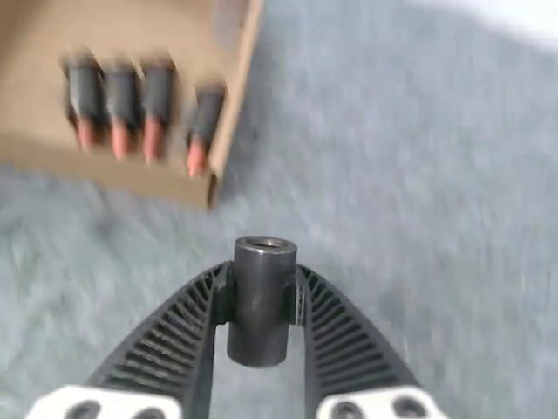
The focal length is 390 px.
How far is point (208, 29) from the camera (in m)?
0.298
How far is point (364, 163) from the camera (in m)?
0.266
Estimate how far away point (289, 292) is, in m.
0.121
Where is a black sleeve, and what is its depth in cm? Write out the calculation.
Pixel: (261, 321)
Edge pixels: (236, 300), (294, 303)
Size in pixels = √((294 − 236)² + (303 − 300)²) = 58 px
True size ≈ 1.8 cm
Depth = focal length × true size ÷ size in pixels = 390 × 1.8 ÷ 58 = 12.1 cm
